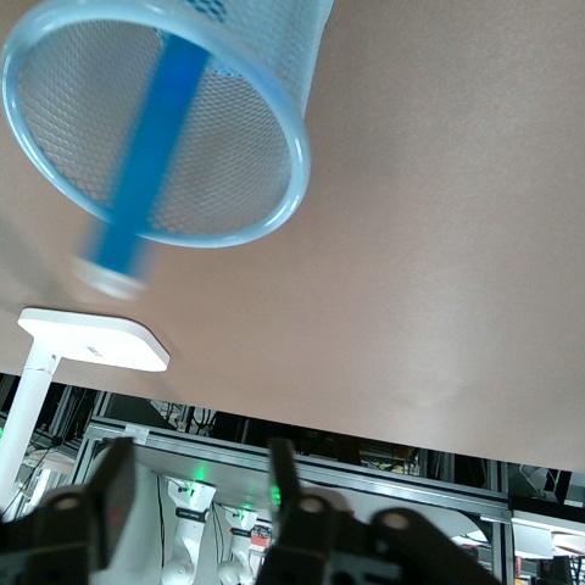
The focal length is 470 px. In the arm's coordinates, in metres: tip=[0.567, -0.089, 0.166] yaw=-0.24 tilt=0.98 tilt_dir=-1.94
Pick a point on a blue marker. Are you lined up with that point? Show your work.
Blue marker: pixel (143, 171)
Going straight down, the gripper lands at: (271, 135)
Error right in the picture ~ -0.025 m
Error up in the picture ~ 0.074 m (measured in the arm's xy plane; from this camera angle, the point appears below the landing spot)
Picture right, in the arm's axes = (cos(yaw), sin(yaw)) = (cos(-0.24), sin(-0.24)) = (0.971, -0.238)
Picture up, in the arm's axes = (-sin(yaw), cos(yaw)) = (0.238, 0.971)
Move = error right * picture right + error up * picture up = -0.025 * (0.971, -0.238) + 0.074 * (0.238, 0.971) = (-0.007, 0.078) m
New position = tip + move = (0.567, -0.089) + (-0.007, 0.078) = (0.560, -0.011) m
Distance to move = sqrt((-0.007)**2 + 0.078**2) = 0.078 m
Lined up (within 0.02 m)? 0.078 >= 0.02, so no
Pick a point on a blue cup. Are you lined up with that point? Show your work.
Blue cup: pixel (172, 121)
Going straight down, the gripper lands at: (271, 135)
Error right in the picture ~ -0.020 m
Error up in the picture ~ 0.079 m
Picture right, in the arm's axes = (cos(yaw), sin(yaw)) = (cos(-0.24), sin(-0.24)) = (0.971, -0.238)
Picture up, in the arm's axes = (-sin(yaw), cos(yaw)) = (0.238, 0.971)
Move = error right * picture right + error up * picture up = -0.020 * (0.971, -0.238) + 0.079 * (0.238, 0.971) = (-0.001, 0.081) m
New position = tip + move = (0.567, -0.089) + (-0.001, 0.081) = (0.566, -0.008) m
Distance to move = sqrt((-0.001)**2 + 0.081**2) = 0.081 m
Lined up (within 0.02 m)? 0.081 >= 0.02, so no
